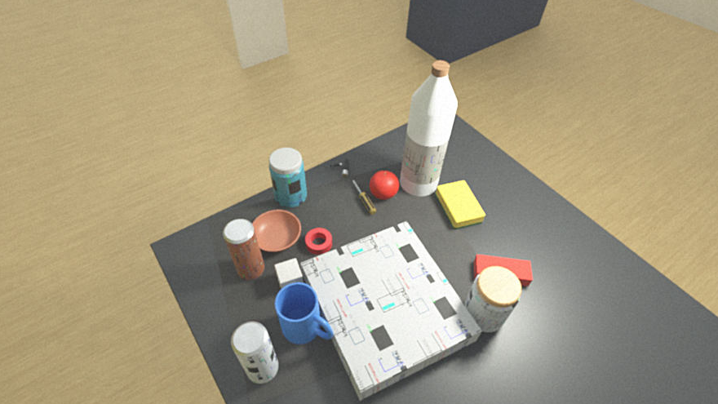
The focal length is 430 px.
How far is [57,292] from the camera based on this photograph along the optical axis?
1.675 meters

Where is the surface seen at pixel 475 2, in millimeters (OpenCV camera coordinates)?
(672, -1151, 2494)

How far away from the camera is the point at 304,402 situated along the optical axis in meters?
0.699

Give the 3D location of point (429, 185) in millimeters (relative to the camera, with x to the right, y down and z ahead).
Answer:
(157, -36, 960)

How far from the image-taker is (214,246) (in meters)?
0.884

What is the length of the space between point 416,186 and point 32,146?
218.5 cm

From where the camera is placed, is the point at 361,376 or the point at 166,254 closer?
the point at 361,376

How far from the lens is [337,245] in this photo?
0.893 m

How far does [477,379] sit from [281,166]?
0.533 meters

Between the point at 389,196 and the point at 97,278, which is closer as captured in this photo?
the point at 389,196

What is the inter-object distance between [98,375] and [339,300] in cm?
120.3

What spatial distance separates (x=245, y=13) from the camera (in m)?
2.425

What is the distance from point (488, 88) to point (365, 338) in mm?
2202

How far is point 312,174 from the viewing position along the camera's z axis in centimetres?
102.0

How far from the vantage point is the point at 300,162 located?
0.878m

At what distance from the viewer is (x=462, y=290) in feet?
2.731

